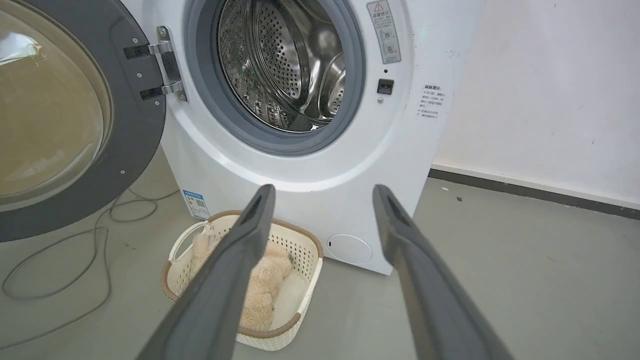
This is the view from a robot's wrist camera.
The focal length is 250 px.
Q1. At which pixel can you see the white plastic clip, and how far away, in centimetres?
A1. Not in the image.

Q2. Any idea how far the spot at pixel [350, 270] is from the white wall located at [540, 100]?
A2. Around 75.6 cm.

Q3. From where this photo was taken, how far away is the spot at pixel [384, 22]?
A3. Around 32.6 cm.

Q4. Please report the distance between the lens and the spot at pixel [562, 27].
A4. Around 59.9 cm.

